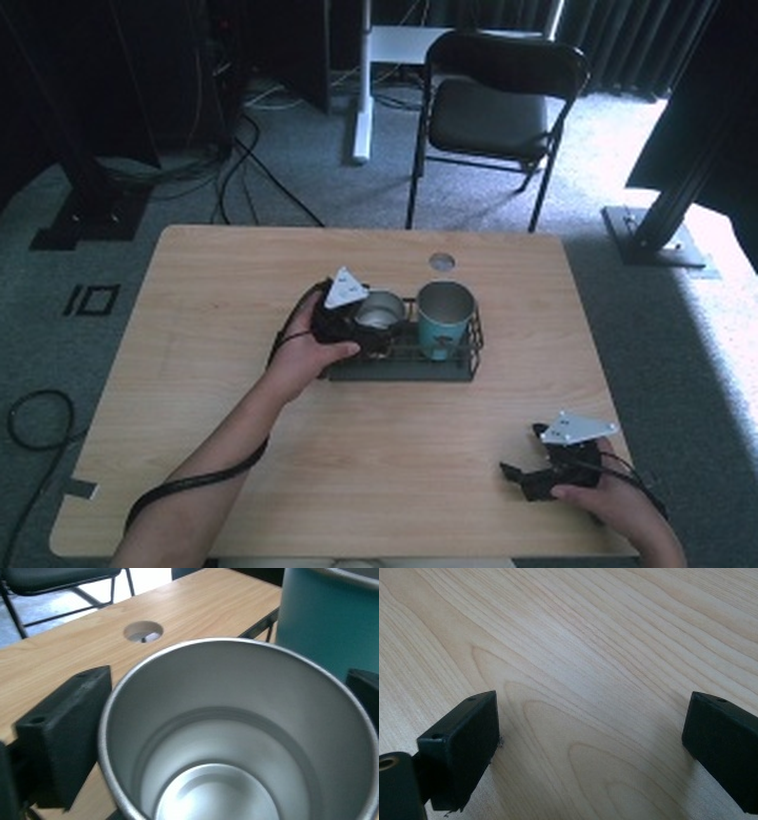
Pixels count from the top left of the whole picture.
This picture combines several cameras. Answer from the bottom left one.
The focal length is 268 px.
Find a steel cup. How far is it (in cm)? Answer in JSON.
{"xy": [235, 733], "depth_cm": 10.6}
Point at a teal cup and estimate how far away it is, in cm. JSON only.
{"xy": [364, 611], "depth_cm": 9.3}
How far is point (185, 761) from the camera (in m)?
0.107
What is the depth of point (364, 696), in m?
0.081
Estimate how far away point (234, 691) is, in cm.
10.0
